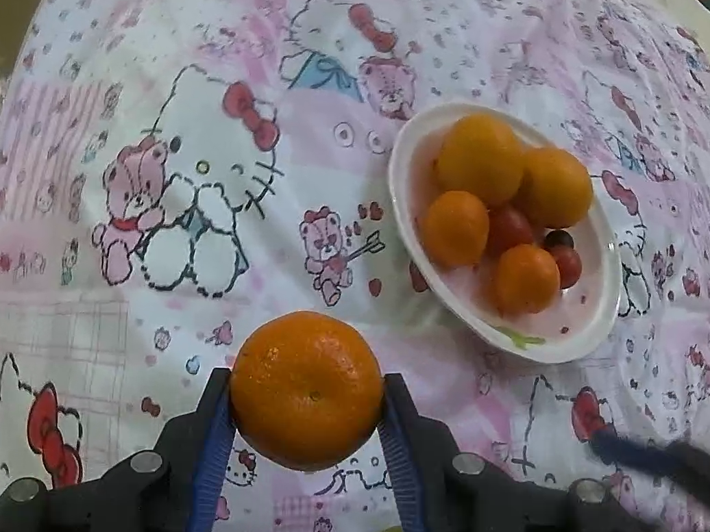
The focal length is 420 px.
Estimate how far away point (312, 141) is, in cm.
24.3
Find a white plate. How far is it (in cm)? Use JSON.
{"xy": [588, 341], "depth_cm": 22.3}
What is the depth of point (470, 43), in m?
0.315
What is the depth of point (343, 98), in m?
0.260
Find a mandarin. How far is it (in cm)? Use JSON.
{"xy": [307, 389], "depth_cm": 10.0}
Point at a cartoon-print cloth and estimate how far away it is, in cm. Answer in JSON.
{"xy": [180, 43], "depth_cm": 23.4}
